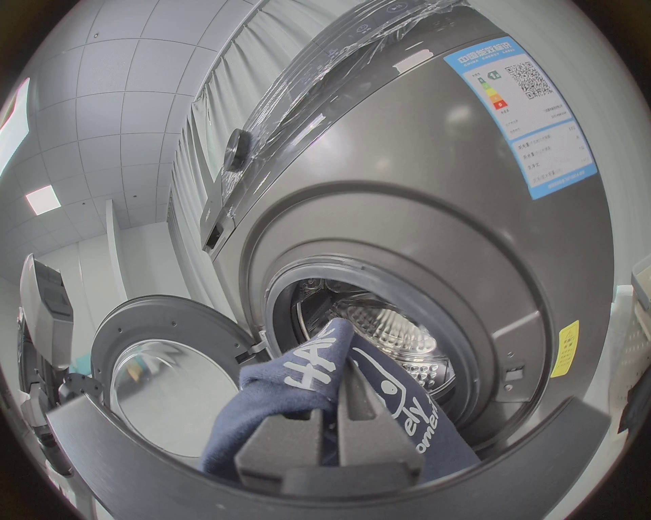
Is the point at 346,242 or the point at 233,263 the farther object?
the point at 233,263

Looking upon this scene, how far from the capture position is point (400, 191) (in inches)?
4.33

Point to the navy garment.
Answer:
[298, 379]

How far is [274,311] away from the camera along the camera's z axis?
273 millimetres

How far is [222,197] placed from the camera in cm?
24.7

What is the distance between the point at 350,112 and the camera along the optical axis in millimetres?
108

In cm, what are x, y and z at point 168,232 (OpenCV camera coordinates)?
(-339.4, -58.8, 298.0)

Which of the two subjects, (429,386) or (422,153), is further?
(429,386)

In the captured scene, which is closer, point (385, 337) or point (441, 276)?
point (441, 276)

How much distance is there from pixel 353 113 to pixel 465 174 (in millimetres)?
89

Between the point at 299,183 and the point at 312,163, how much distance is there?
0.02 meters

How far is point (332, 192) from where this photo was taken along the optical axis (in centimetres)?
14.1

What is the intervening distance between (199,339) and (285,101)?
1.256ft

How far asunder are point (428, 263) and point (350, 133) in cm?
11.2

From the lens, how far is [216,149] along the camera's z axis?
1147mm

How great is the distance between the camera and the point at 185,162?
61.63 inches

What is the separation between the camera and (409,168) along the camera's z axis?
0.329 ft

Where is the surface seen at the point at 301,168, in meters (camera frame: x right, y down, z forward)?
(-0.023, -0.083, 0.149)
